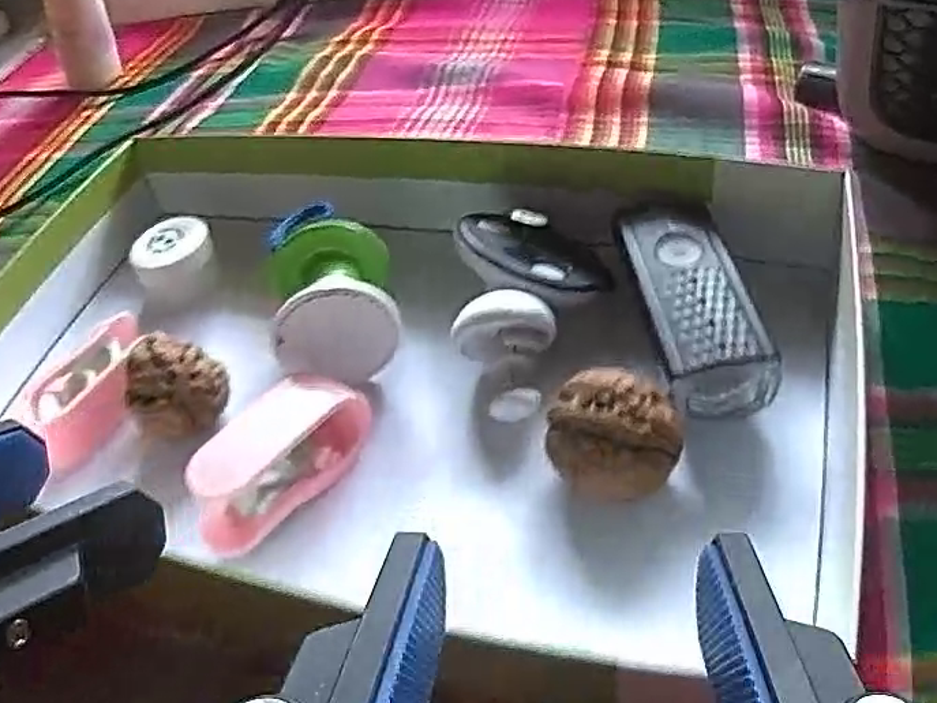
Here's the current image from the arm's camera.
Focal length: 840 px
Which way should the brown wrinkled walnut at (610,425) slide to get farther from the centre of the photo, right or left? Right
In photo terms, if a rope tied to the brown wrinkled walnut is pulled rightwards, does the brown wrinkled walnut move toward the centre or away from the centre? Away from the centre
